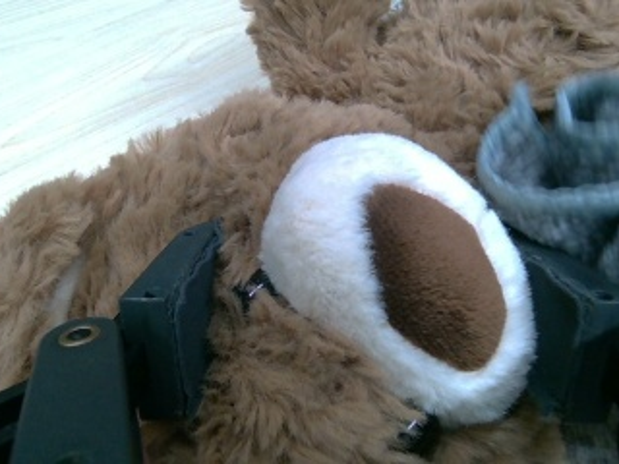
Please tell me the depth of the white muzzle located at column 322, row 229 as seen from the camera.
A. 0.020 m
B. 0.040 m
C. 0.165 m
D. 0.081 m
D
Please identify which of the point at column 217, row 169 and the point at column 223, row 370 is nearest the camera.
A. the point at column 223, row 370
B. the point at column 217, row 169
A
which is nearer, the point at column 345, row 53 or the point at column 530, row 393
A. the point at column 530, row 393
B. the point at column 345, row 53
A
Where along the depth axis is the point at column 544, row 186, counting from the camera?
A. 0.041 m
B. 0.096 m
C. 0.063 m
B
distance from camera to the point at column 254, row 149?
A. 0.027 m
B. 0.053 m
C. 0.105 m
D. 0.207 m
C
Length of the straight line joining the white muzzle located at column 322, row 229 and the point at column 254, row 149?
A. 0.035 m
B. 0.014 m
C. 0.022 m
A
